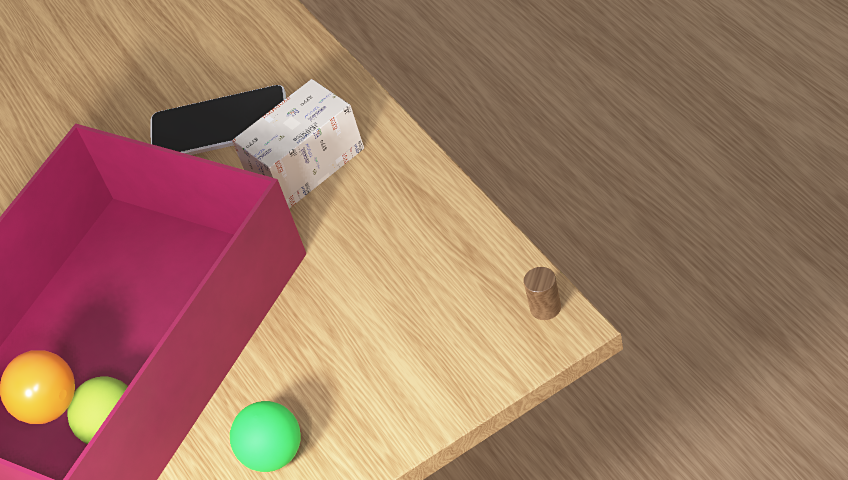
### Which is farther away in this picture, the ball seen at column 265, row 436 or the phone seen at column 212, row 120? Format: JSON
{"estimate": "phone"}

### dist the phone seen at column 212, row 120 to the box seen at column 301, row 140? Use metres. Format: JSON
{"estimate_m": 0.18}

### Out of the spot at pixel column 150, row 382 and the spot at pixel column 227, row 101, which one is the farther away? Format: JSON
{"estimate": "spot at pixel column 227, row 101"}

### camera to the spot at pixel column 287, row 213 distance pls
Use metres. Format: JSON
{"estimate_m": 1.62}

